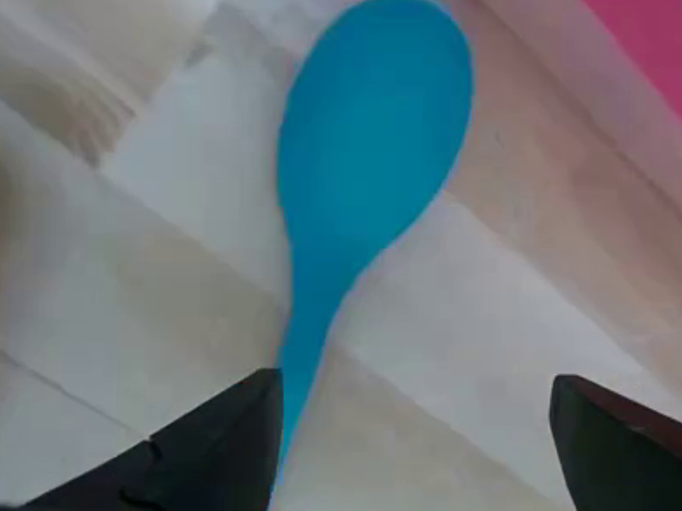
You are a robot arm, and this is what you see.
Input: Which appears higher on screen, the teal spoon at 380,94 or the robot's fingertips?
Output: The teal spoon at 380,94 is higher in the shot.
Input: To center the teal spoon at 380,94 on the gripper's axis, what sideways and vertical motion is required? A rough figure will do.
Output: Move 1cm left and 5cm up.
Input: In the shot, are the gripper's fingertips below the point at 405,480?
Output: No.
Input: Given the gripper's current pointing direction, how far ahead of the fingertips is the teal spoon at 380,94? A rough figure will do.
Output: 3cm more.
